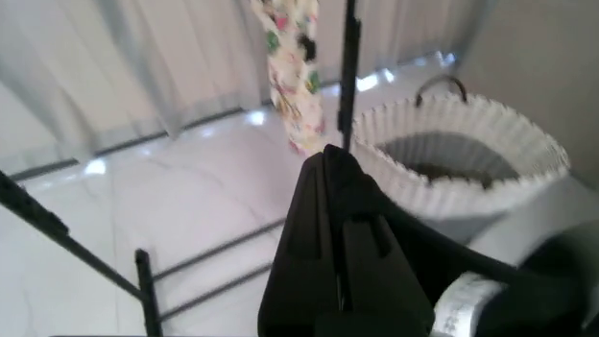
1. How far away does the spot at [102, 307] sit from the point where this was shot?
100.7 centimetres
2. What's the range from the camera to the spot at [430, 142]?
103.4 centimetres
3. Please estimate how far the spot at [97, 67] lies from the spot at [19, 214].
84.7 centimetres
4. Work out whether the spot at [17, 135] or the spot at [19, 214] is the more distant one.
the spot at [17, 135]
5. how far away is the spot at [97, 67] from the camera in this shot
121.7 centimetres
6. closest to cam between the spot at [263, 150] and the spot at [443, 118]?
the spot at [443, 118]
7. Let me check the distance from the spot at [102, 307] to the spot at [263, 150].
83.8 centimetres
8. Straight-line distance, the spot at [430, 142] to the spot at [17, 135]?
159.7 centimetres
